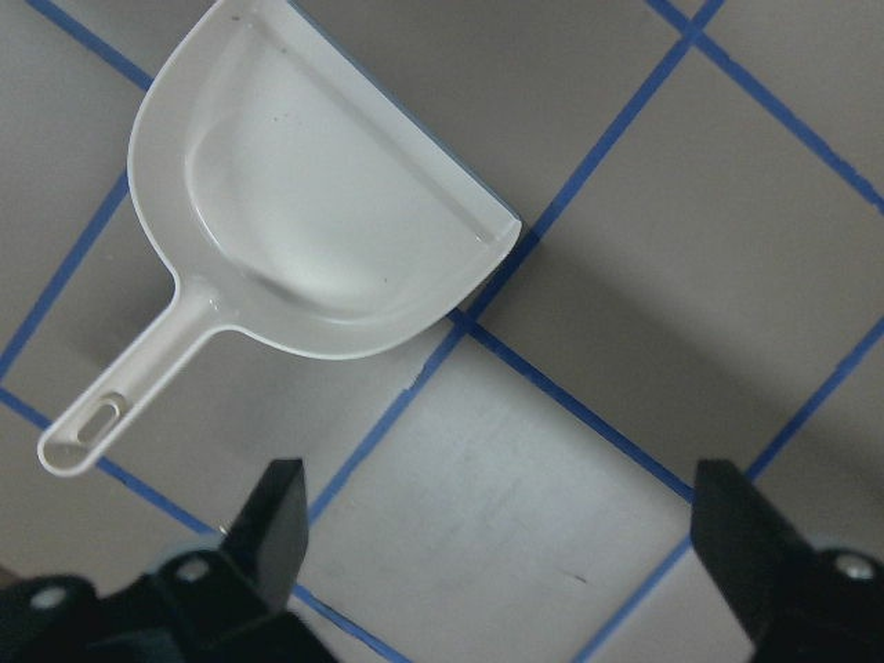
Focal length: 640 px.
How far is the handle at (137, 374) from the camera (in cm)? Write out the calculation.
Real size ≈ 16.8 cm
Edge pixels: (48, 469), (215, 294)
Size in the image = √((215 − 48)² + (469 − 294)²) = 242 px
Depth = focal length × real size ÷ size in the image = 640 × 16.8 ÷ 242 = 44.4 cm
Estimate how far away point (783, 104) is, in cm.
43.2
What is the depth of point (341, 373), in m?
0.439
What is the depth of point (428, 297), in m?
0.424
